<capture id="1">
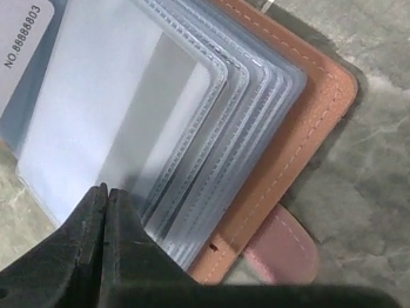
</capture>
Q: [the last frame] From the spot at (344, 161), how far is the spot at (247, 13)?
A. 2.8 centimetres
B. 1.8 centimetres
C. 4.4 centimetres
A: C
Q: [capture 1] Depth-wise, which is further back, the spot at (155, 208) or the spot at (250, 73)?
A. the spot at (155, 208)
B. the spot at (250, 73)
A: A
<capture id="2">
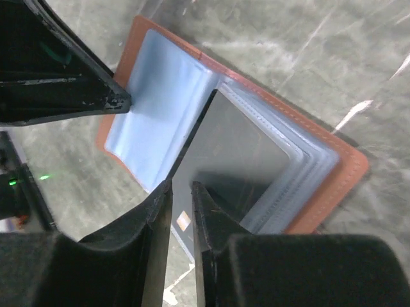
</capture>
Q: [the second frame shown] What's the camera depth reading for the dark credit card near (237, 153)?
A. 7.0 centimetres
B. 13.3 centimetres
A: B
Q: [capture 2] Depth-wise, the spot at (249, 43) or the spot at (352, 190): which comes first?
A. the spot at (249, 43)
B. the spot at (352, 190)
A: B
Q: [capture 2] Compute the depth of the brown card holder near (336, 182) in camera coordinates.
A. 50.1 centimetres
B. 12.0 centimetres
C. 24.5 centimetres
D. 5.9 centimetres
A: B
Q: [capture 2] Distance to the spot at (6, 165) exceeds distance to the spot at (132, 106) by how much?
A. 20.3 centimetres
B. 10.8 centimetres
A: A
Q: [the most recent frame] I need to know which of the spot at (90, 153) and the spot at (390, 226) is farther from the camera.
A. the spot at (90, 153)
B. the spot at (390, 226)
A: A
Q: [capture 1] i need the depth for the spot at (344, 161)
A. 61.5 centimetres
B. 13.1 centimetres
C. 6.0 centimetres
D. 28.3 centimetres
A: B
